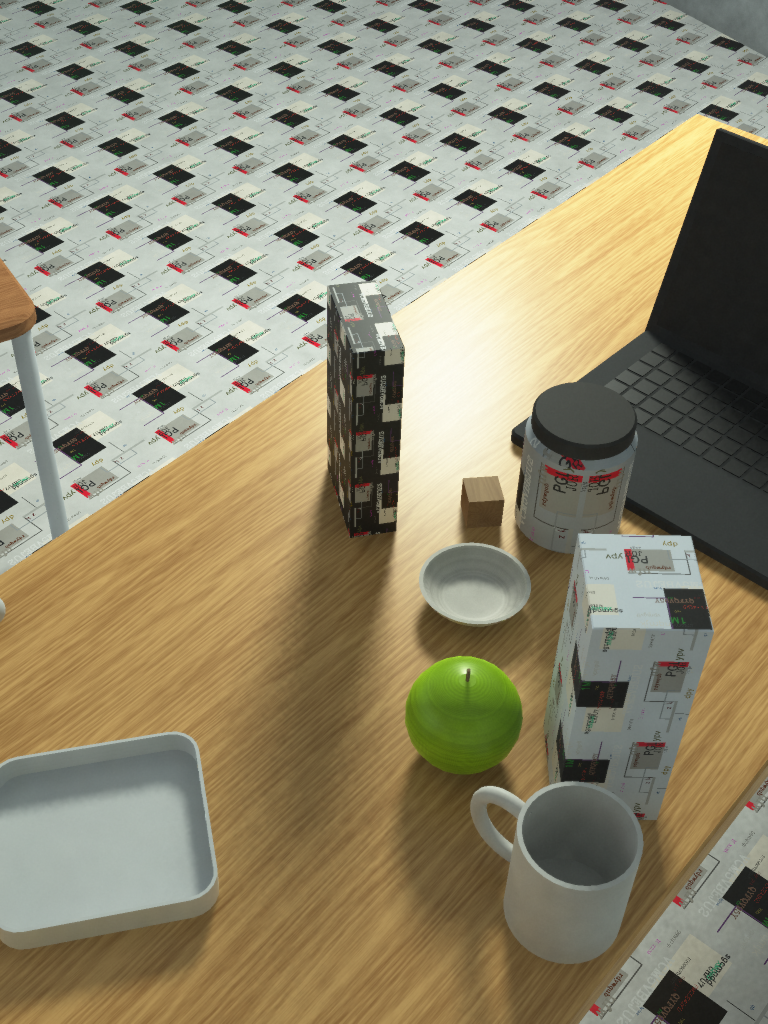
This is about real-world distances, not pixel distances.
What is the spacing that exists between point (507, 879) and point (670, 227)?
81.5 cm

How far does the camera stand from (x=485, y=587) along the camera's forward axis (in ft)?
3.181

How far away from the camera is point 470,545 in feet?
3.214

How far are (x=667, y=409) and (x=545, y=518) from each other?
0.672 feet

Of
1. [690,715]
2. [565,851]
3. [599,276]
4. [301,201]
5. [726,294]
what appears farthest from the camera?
[301,201]

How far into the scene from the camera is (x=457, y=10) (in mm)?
3632

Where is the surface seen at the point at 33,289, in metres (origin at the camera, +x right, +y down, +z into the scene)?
(-0.695, -0.441, 2.580)

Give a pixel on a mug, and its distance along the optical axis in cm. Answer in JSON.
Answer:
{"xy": [572, 852], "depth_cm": 79.8}

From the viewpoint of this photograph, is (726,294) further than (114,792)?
Yes

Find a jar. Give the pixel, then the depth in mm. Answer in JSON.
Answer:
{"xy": [575, 465], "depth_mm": 937}

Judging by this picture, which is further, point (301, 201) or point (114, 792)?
point (301, 201)

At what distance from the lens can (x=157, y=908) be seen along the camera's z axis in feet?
2.483

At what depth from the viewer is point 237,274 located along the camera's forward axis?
8.658ft

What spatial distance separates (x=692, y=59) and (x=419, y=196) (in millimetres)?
1050

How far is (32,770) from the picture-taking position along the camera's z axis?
83.8 cm

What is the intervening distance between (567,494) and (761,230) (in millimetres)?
331

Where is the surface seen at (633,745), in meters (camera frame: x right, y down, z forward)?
(0.149, 0.139, 0.776)

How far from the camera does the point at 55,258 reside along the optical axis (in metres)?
2.663

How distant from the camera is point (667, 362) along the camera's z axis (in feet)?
3.823
